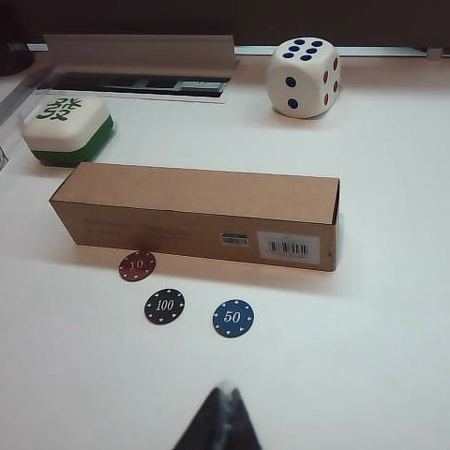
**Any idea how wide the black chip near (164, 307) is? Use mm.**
Somewhere near 39 mm.

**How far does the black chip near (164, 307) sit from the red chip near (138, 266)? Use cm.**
Approximately 6.4 cm.

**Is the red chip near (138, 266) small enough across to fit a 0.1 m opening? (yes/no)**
Yes.

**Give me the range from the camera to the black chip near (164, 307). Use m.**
About 0.412 m.

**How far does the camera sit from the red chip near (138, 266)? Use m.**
Depth: 0.450 m.

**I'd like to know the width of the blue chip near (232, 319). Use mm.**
39 mm, roughly.

